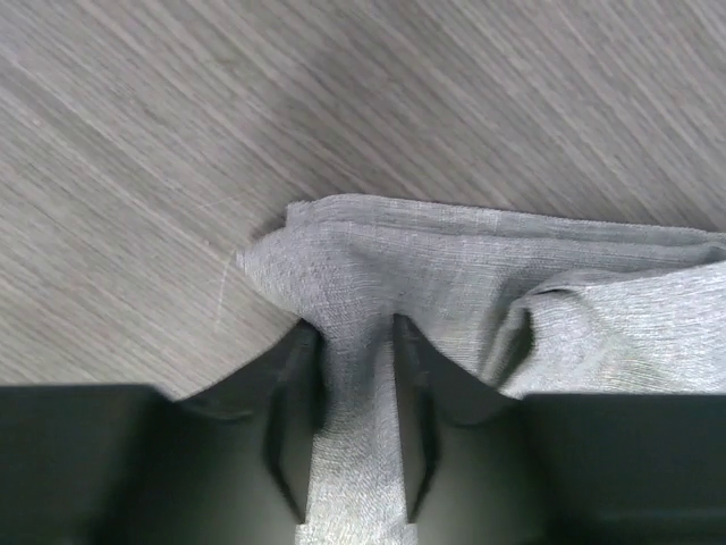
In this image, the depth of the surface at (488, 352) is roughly 6 inches.
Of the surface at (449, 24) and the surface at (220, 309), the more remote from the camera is the surface at (220, 309).
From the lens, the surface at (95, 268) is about 6 inches away.
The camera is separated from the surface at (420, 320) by 6 inches.
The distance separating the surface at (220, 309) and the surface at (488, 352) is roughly 4 inches.
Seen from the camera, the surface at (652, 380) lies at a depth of 6 inches.
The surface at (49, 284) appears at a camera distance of 6 inches.
